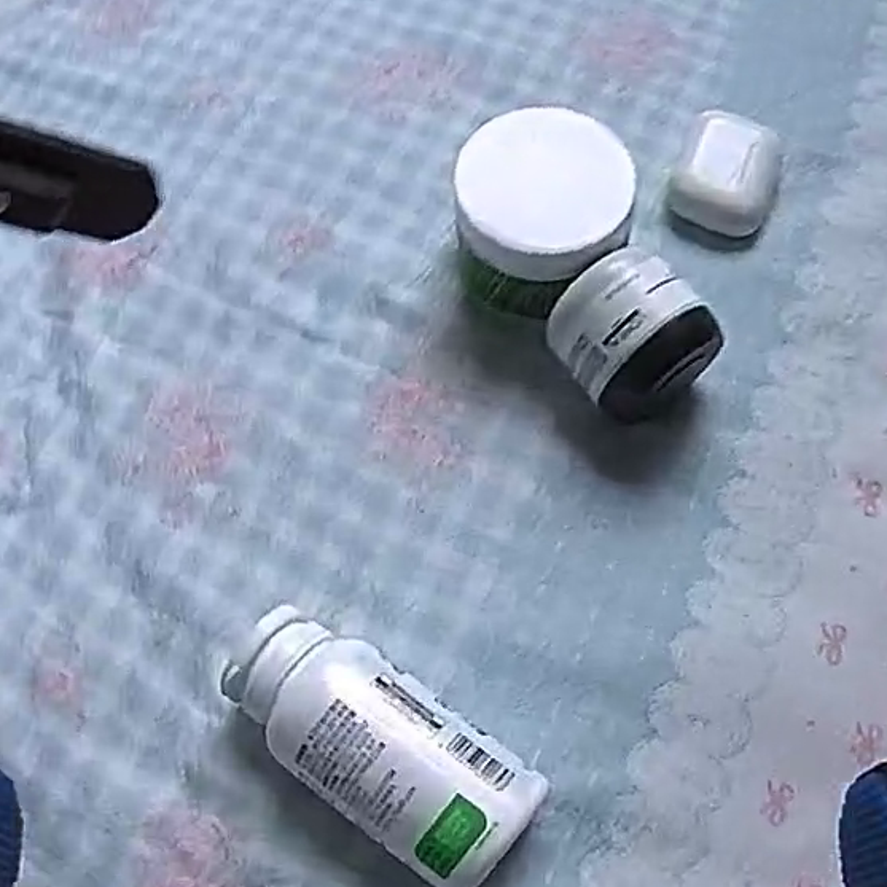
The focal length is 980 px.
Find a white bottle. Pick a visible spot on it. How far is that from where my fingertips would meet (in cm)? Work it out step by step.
Where the fingertips would meet: at (430, 764), depth ≈ 12.9 cm
White bottle: at (371, 738), depth ≈ 29.1 cm
Forward = object depth − fingertip depth = 29.1 − 12.9 = 16.2 cm
Right of the fingertips ≈ -1.6 cm
Down from the fingertips ≈ 3.7 cm
Distance = √(forward² + right² + down²) = √(16.2² + (-1.6)² + 3.7²) = 16.7 cm
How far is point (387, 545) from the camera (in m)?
0.356
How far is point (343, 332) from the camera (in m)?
0.389
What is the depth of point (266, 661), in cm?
30.8
